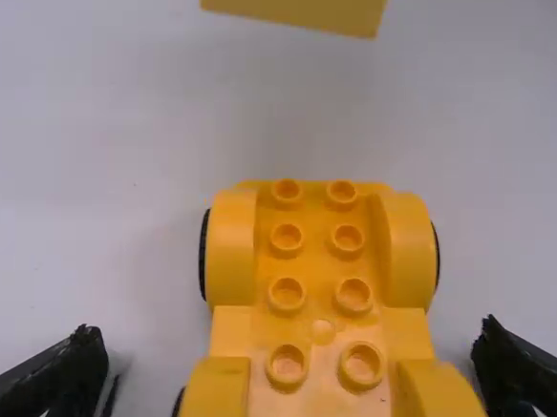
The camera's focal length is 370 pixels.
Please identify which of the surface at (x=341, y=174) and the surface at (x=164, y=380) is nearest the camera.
surface at (x=164, y=380)
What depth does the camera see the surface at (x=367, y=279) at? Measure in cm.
9.5
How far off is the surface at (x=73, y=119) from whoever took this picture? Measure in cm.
16.5
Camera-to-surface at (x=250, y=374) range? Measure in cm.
8.0
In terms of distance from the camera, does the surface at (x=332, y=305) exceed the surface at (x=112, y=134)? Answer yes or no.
no
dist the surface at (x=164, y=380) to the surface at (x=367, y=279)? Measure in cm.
6.0
